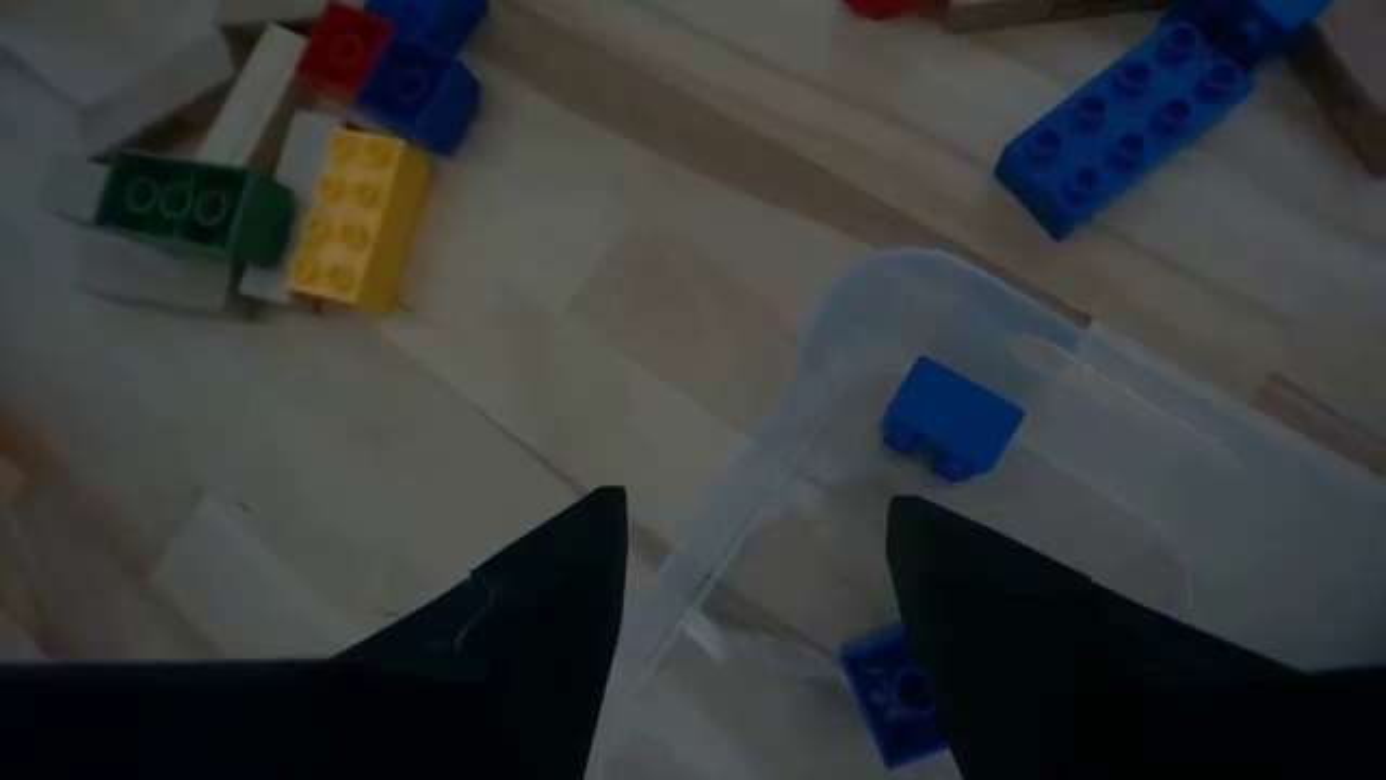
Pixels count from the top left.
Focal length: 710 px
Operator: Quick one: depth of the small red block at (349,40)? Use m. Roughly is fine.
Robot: approx. 0.27 metres
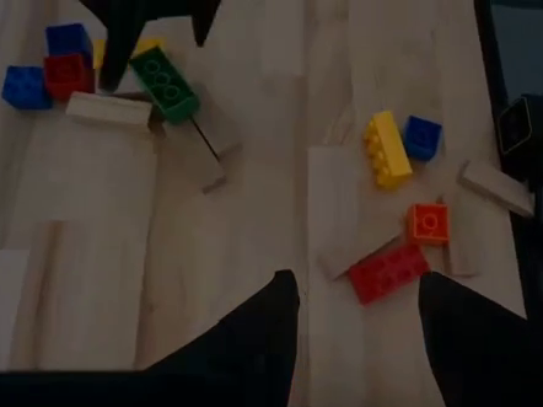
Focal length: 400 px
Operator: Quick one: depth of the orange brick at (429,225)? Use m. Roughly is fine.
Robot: approx. 0.35 metres
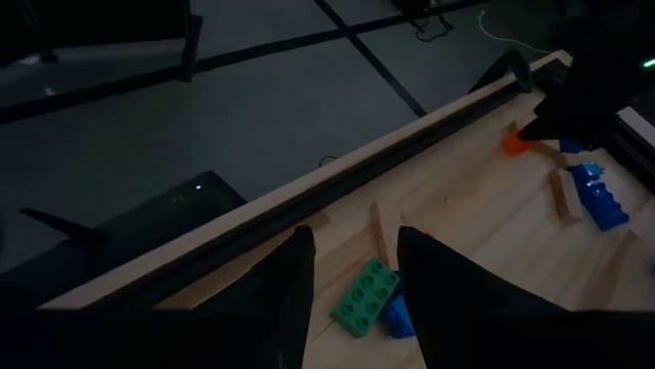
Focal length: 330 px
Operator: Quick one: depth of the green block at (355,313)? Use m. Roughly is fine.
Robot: approx. 0.28 metres
